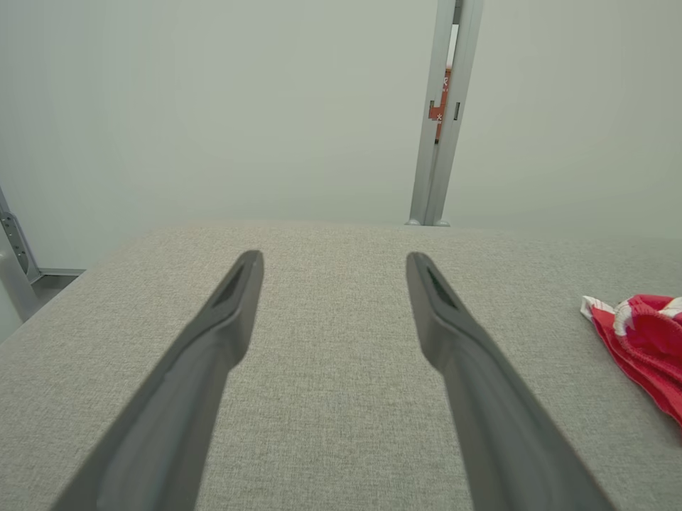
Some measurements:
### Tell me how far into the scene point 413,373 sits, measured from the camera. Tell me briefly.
Close to 254 mm.

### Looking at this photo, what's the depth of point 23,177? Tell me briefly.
Its depth is about 735 mm.

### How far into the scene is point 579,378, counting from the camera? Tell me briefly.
Roughly 256 mm.

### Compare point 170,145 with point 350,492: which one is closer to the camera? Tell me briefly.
point 350,492

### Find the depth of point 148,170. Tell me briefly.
It's 737 mm away.

